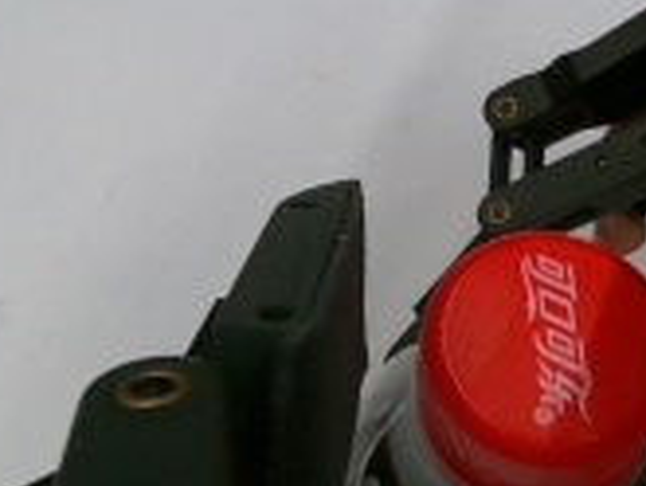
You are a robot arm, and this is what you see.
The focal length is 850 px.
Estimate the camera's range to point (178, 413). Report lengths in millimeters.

72 millimeters

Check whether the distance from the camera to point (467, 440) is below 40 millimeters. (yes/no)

no

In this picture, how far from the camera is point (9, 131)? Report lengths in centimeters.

34.6 centimeters

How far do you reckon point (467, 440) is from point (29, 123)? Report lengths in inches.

11.6 inches

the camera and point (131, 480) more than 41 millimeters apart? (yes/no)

yes

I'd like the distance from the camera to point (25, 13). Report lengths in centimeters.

37.3 centimeters

